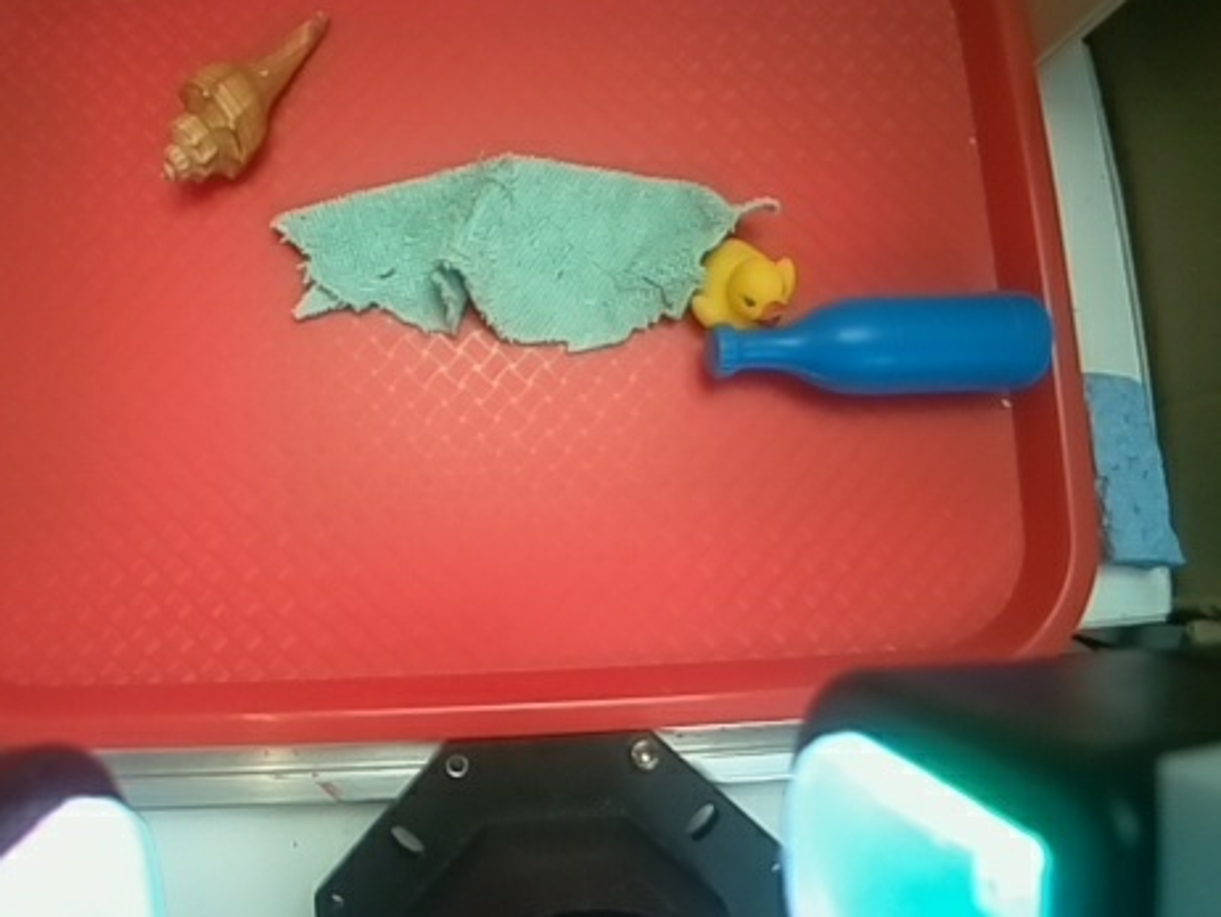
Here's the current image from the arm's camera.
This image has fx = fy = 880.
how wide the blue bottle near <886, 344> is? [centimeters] 3.2 centimeters, roughly.
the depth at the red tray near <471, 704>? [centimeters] I'd estimate 27.9 centimeters.
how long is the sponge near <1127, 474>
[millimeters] About 67 millimeters.
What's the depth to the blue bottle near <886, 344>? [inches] Close to 11.1 inches.
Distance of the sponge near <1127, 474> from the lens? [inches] The sponge near <1127, 474> sits about 11.5 inches away.
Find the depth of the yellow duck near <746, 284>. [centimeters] About 29.1 centimeters from the camera.
